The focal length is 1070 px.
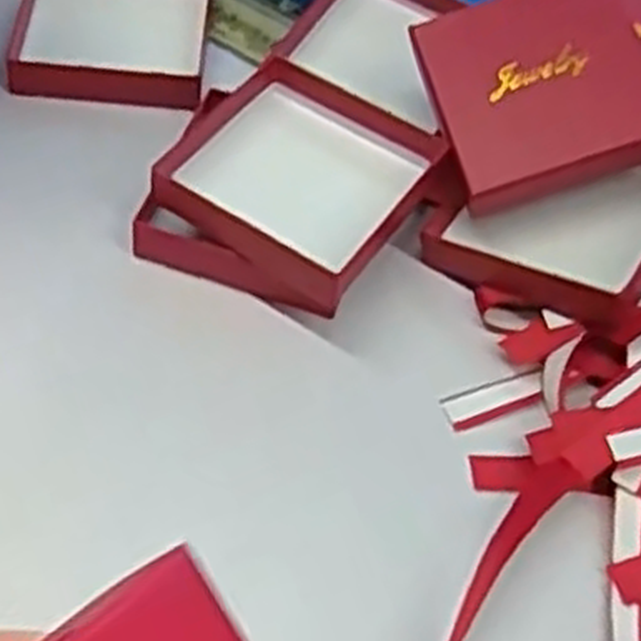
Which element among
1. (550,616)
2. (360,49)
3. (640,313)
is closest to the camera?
(550,616)

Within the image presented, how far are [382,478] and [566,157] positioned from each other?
151 mm

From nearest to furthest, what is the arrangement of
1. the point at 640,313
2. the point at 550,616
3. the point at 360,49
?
the point at 550,616
the point at 640,313
the point at 360,49

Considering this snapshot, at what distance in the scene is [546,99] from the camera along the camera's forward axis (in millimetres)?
445

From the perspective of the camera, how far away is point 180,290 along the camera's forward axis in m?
0.447

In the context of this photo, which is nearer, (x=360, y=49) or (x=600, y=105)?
(x=600, y=105)

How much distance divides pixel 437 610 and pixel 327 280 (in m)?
0.125

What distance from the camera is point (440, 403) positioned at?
0.426 meters

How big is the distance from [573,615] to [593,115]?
197 mm

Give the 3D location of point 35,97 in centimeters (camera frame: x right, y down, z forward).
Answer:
(-13.5, -10.6, 50.0)

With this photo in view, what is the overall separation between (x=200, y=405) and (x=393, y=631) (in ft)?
0.379

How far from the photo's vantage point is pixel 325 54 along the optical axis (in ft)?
1.784

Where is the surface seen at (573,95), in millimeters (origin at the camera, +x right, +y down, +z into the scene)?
(105, -93, 443)

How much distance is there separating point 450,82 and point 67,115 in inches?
7.17

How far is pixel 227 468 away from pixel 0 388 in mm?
96

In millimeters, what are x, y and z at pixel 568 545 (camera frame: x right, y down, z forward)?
(90, 81, 394)

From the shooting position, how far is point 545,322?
442 millimetres

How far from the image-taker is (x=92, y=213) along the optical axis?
0.464 m

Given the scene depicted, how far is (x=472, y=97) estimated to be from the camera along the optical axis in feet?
1.475

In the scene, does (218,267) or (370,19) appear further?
(370,19)

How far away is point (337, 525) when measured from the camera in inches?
15.83

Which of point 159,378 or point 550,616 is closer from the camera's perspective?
point 550,616

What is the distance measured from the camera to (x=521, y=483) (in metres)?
0.403
